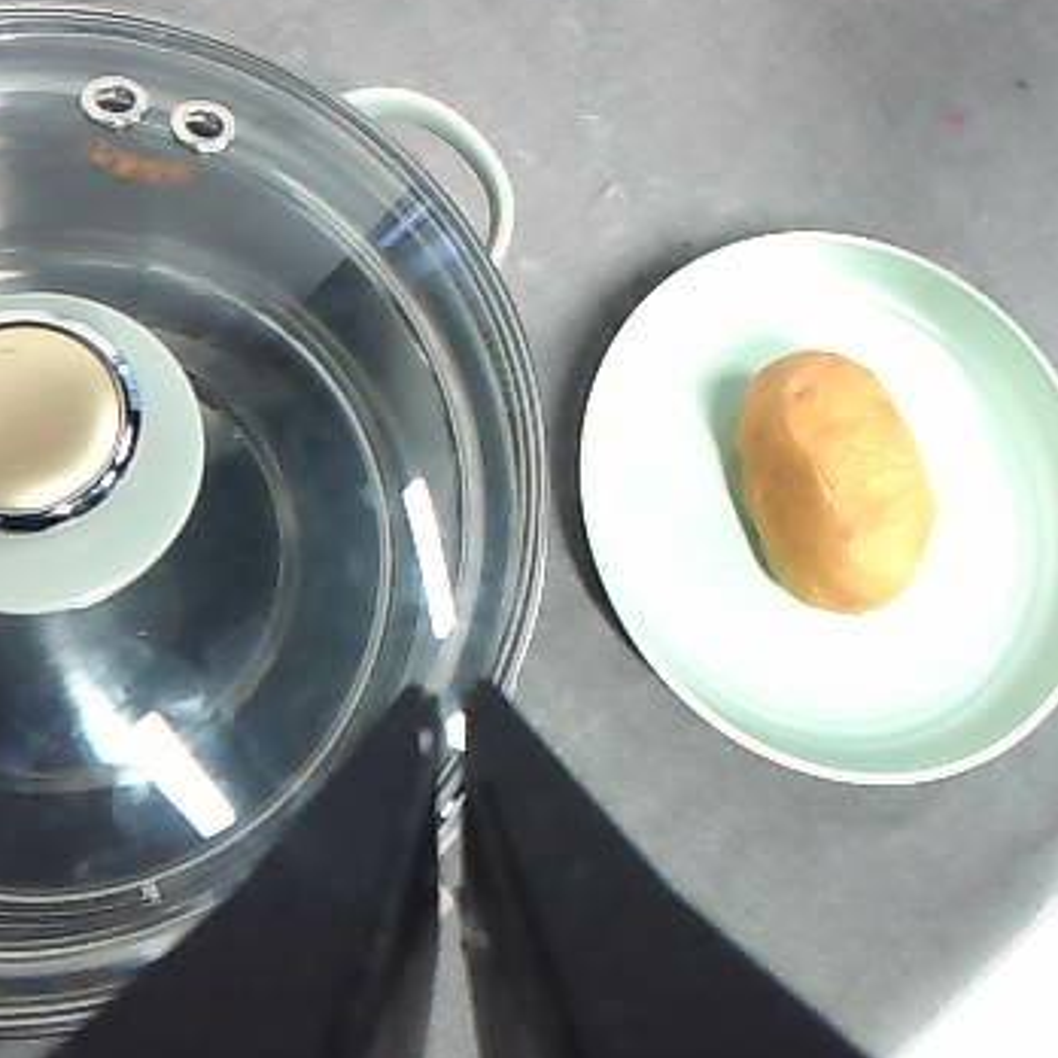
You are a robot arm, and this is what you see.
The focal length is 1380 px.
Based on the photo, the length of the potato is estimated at 91 mm.
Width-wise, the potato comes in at 63 mm.
